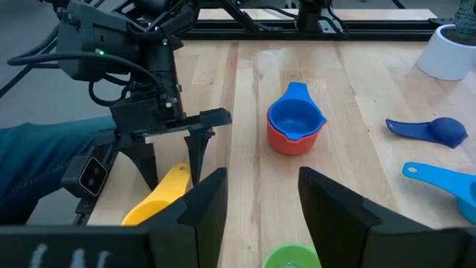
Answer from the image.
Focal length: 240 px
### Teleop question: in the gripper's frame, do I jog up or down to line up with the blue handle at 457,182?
down

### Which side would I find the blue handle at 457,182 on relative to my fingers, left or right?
right

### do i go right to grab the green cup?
yes

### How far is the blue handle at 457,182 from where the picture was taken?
307 millimeters

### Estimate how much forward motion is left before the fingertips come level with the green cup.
104 millimeters

